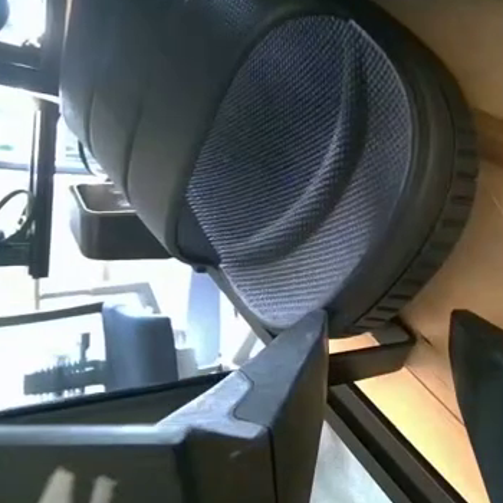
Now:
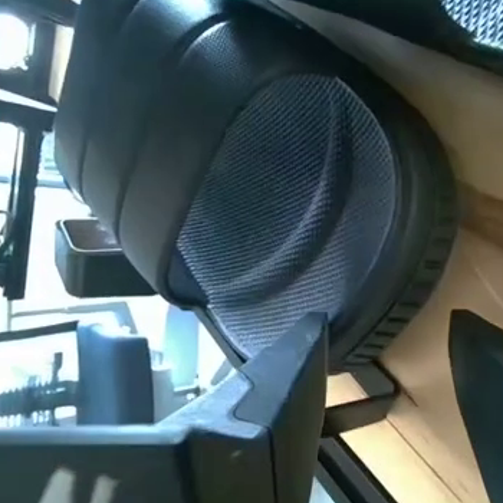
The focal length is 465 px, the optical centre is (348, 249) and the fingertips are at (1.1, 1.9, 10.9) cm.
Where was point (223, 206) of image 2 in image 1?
[231, 160]
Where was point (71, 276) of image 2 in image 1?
[85, 238]
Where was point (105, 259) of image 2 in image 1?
[118, 220]
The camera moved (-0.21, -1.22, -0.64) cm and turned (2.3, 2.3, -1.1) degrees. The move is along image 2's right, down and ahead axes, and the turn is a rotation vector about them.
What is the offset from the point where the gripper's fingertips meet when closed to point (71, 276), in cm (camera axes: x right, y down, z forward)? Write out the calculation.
Match in image 1: (85, 238)
Lens distortion: small
Corrected for the turn = (85, 238) rotated by (-2.3, -2.3, 1.1) degrees = (60, 251)
Disparity in y = 251 − 276 = -25 px
Pixels from centre = 251 − 249 = 2 px
Depth = (focal length × move down − pixels from centre × move ahead) ÷ disparity = (465 × (-1.22) − 2 × (-0.64)) ÷ (-25) = (-567.3 − (-1.28)) ÷ (-25) = -566.02 ÷ (-25) = 22.6 cm
Right of the camera = (x − centre x) × depth ÷ focal length = (71 − 348) × 22.6 ÷ 465 = -13.5 cm
Down from the camera = (y − centre y) × depth ÷ focal length = (276 − 249) × 22.6 ÷ 465 = 1.3 cm
Offset = (right, down, depth) − fingertips = (-13.5, 1.3, 22.6) − (1.1, 1.9, 10.9) = (-14.6, -0.6, 11.7) cm
Would the fingertips close on that exact spot? no
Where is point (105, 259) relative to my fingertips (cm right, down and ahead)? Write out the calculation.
Match in image 1: (118, 220)
Lens distortion: small
Corrected for the turn = (118, 220) rotated by (-2.3, -2.3, 1.1) degrees = (95, 234)
Disparity in y = 234 − 259 = -25 px
Pixels from centre = 234 − 249 = -15 px
Depth = (focal length × move down − pixels from centre × move ahead) ÷ disparity = (465 × (-1.22) − (-15) × (-0.64)) ÷ (-25) = (-567.3 − 9.6) ÷ (-25) = -576.9 ÷ (-25) = 23.1 cm
Right of the camera = (x − centre x) × depth ÷ focal length = (105 − 348) × 23.1 ÷ 465 = -12.1 cm
Down from the camera = (y − centre y) × depth ÷ focal length = (259 − 249) × 23.1 ÷ 465 = 0.5 cm
Offset = (right, down, depth) − fingertips = (-12.1, 0.5, 23.1) − (1.1, 1.9, 10.9) = (-13.2, -1.4, 12.2) cm
Would the fingertips close on that exact spot? no
